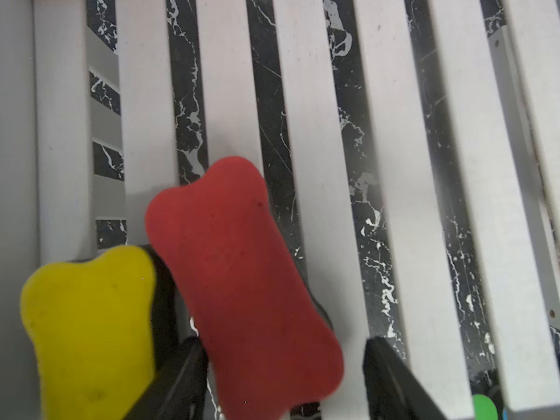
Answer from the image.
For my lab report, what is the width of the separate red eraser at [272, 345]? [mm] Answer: 32
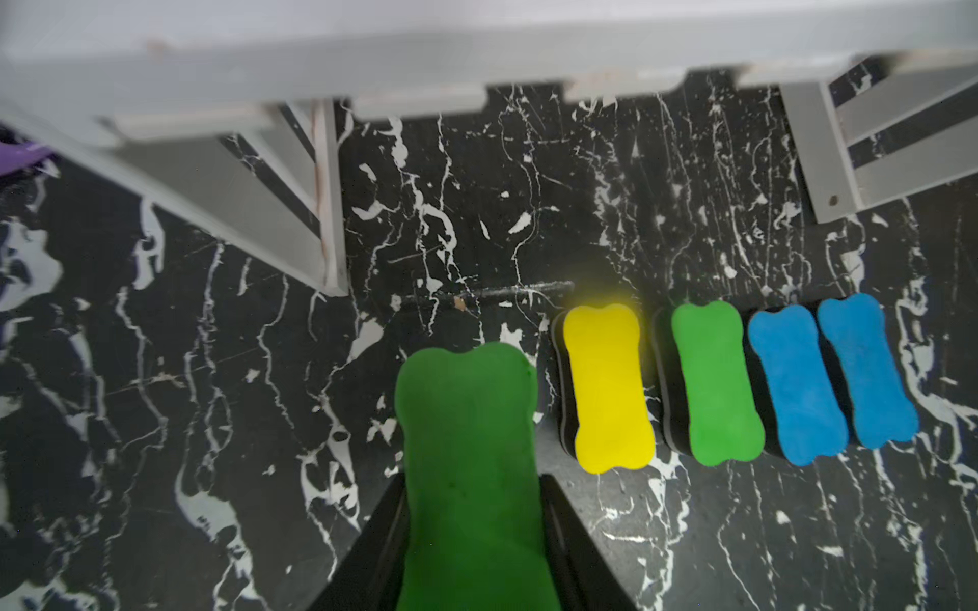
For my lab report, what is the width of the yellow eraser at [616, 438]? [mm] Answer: 34
